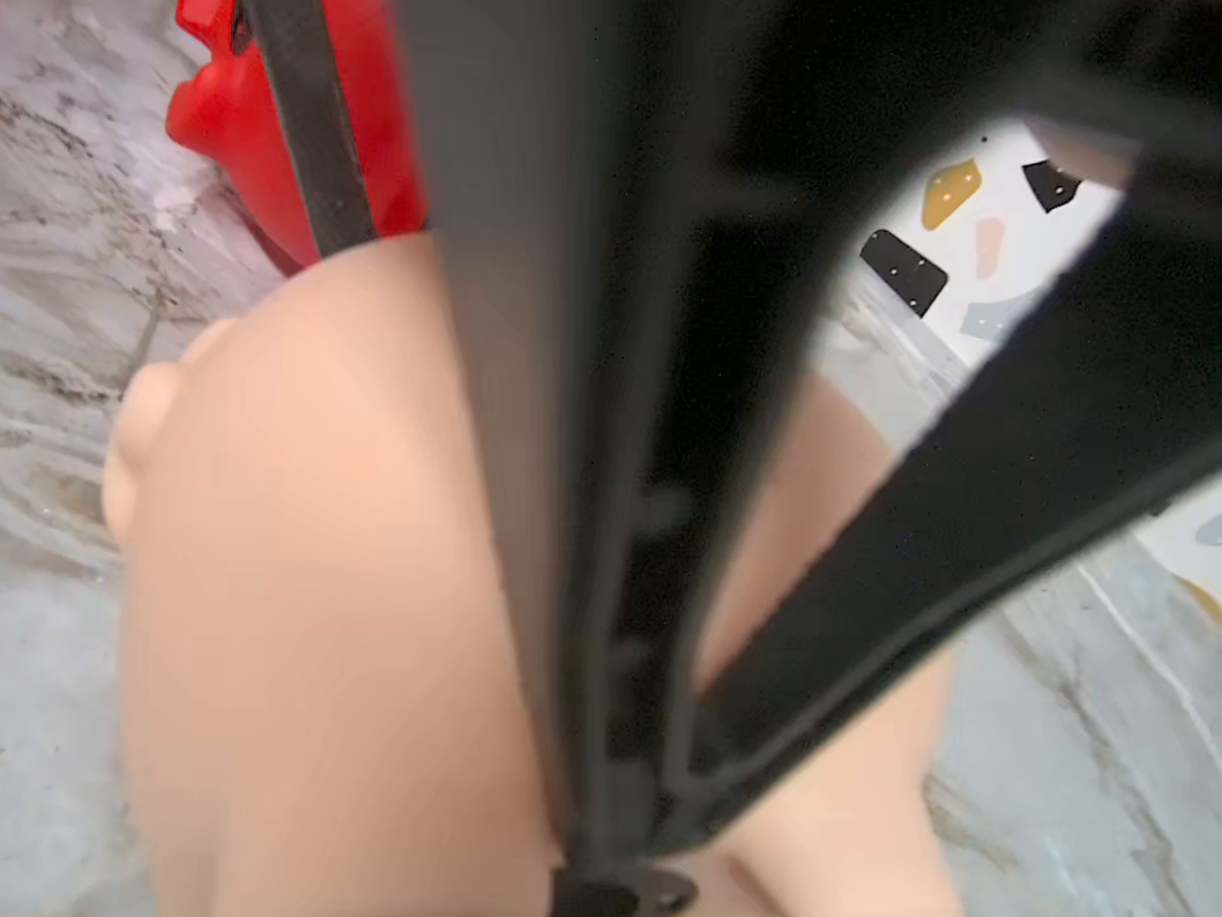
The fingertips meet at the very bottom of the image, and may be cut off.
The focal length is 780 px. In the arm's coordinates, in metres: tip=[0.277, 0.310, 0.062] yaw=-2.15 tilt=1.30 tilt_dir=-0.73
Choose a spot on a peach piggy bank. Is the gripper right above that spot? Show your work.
Peach piggy bank: pixel (328, 720)
Going straight down, the gripper lands at: (513, 915)
Offset right in the picture ≈ -0.034 m
Offset up in the picture ≈ 0.001 m
Picture right, in the arm's axes = (cos(yaw), sin(yaw)) = (cos(-2.15), sin(-2.15)) = (-0.547, -0.837)
Picture up, in the arm's axes = (-sin(yaw), cos(yaw)) = (0.837, -0.547)
Move = offset right × picture right + offset up × picture up = -0.034 × (-0.547, -0.837) + 0.001 × (0.837, -0.547) = (0.019, 0.028) m
New position = tip + move = (0.277, 0.310) + (0.019, 0.028) = (0.296, 0.338) m
Distance to move = √(0.019² + 0.028²) = 0.034 m
Lined up (within 0.02 m)? 0.034 ≥ 0.02, so no
